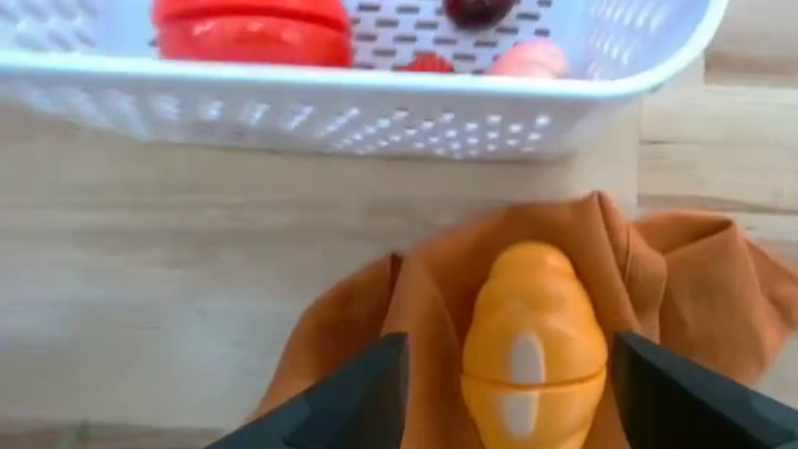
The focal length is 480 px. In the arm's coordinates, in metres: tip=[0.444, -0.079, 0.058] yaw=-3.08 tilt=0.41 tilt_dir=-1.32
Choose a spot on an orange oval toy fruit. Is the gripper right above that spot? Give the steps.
Orange oval toy fruit: at (535, 344)
Spot straight below the gripper: (516, 338)
Error right in the picture: about 0.005 m
Error up in the picture: about -0.001 m
Picture right, in the arm's axes = (cos(yaw), sin(yaw)) = (cos(-3.08), sin(-3.08)) = (-0.998, -0.062)
Picture up, in the arm's axes = (-sin(yaw), cos(yaw)) = (0.062, -0.998)
Move = error right * picture right + error up * picture up = 0.005 * (-0.998, -0.062) + (-0.001) * (0.062, -0.998) = (-0.005, 0.001) m
Target = tip + move = (0.444, -0.079) + (-0.005, 0.001) = (0.439, -0.078) m
Length of the move = sqrt((-0.005)^2 + 0.001^2) = 0.005 m
Lined up (within 0.02 m)? 0.005 < 0.02, so yes
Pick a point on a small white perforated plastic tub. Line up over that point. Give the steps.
Small white perforated plastic tub: at (72, 61)
Spot straight below the gripper: (516, 338)
Error right in the picture: about -0.085 m
Error up in the picture: about 0.056 m
Picture right, in the arm's axes = (cos(yaw), sin(yaw)) = (cos(-3.08), sin(-3.08)) = (-0.998, -0.062)
Picture up, in the arm's axes = (-sin(yaw), cos(yaw)) = (0.062, -0.998)
Move = error right * picture right + error up * picture up = -0.085 * (-0.998, -0.062) + 0.056 * (0.062, -0.998) = (0.088, -0.051) m
Target = tip + move = (0.444, -0.079) + (0.088, -0.051) = (0.532, -0.130) m
Length of the move = sqrt(0.088^2 + (-0.051)^2) = 0.102 m
Lined up before the move (within 0.02 m)? 0.102 >= 0.02, so no
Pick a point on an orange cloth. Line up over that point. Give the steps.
Orange cloth: at (687, 284)
Spot straight below the gripper: (516, 338)
Error right in the picture: about 0.055 m
Error up in the picture: about 0.015 m
Picture right, in the arm's axes = (cos(yaw), sin(yaw)) = (cos(-3.08), sin(-3.08)) = (-0.998, -0.062)
Picture up, in the arm's axes = (-sin(yaw), cos(yaw)) = (0.062, -0.998)
Move = error right * picture right + error up * picture up = 0.055 * (-0.998, -0.062) + 0.015 * (0.062, -0.998) = (-0.054, -0.018) m
Target = tip + move = (0.444, -0.079) + (-0.054, -0.018) = (0.390, -0.097) m
Length of the move = sqrt((-0.054)^2 + (-0.018)^2) = 0.057 m
Lined up before the move (within 0.02 m)? 0.057 >= 0.02, so no
